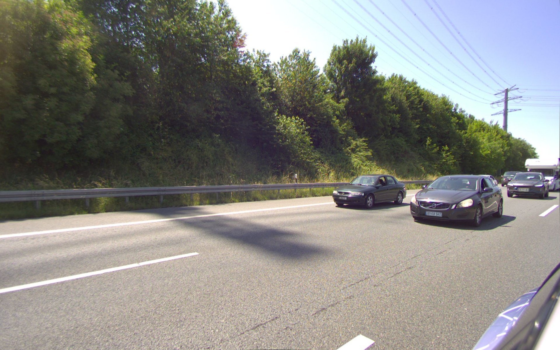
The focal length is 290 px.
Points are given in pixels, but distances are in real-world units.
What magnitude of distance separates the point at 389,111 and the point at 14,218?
4110 centimetres

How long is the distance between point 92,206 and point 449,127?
54.2 metres

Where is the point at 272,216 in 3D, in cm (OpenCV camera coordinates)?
(-12, 141, 937)

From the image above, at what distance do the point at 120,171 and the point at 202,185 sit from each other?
164 inches

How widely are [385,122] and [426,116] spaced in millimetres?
12956

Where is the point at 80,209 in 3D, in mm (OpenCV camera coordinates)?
(-6803, 1274, 10061)

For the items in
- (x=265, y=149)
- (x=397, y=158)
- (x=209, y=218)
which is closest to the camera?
(x=209, y=218)

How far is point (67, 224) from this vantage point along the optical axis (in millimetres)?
7811

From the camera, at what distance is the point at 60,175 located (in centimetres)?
1333

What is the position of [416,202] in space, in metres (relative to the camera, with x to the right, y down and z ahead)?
(4.32, 0.91, 8.93)

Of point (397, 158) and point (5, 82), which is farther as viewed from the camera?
point (397, 158)

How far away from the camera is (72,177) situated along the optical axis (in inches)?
520

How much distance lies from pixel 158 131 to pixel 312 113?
47.9 feet

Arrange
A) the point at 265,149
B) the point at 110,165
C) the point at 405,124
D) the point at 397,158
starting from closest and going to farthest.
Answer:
the point at 110,165, the point at 265,149, the point at 397,158, the point at 405,124

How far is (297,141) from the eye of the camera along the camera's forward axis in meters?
23.7

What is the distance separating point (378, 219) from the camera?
8.97 metres

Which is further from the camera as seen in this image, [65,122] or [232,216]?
[65,122]

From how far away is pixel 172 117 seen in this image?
20017mm

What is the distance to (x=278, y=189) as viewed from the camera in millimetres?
16520

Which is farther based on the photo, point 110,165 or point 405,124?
point 405,124

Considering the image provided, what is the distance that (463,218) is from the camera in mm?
7862

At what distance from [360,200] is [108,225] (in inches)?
357

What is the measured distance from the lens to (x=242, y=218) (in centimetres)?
918
